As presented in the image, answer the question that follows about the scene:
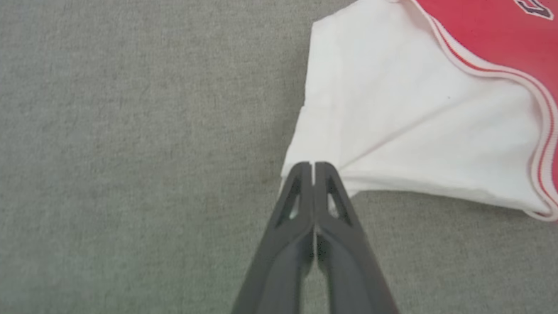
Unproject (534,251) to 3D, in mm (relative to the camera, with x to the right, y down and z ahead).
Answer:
(124, 47, 161)

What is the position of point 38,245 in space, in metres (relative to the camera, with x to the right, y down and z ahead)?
(-0.106, 0.039, 0.169)

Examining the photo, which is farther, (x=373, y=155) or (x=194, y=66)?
(x=194, y=66)

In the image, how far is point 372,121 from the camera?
155mm

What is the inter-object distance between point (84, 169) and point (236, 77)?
8.6cm

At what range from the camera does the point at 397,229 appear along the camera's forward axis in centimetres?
16.6

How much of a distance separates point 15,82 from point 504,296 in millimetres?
271

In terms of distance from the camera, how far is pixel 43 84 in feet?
0.640

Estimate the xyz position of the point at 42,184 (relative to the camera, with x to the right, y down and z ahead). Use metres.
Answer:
(-0.110, 0.012, 0.176)

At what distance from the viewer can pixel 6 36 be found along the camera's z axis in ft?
0.692

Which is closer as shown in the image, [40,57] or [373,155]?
[373,155]

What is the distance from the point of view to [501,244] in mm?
162

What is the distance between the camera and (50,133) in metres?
0.184

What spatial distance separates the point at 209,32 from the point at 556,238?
0.217 m

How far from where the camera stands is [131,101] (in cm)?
18.9

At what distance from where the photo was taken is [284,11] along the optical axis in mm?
210

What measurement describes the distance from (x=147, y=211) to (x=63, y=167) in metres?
0.048

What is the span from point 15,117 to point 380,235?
19.3 cm

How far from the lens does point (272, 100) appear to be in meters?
0.188

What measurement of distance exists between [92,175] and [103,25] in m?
0.094
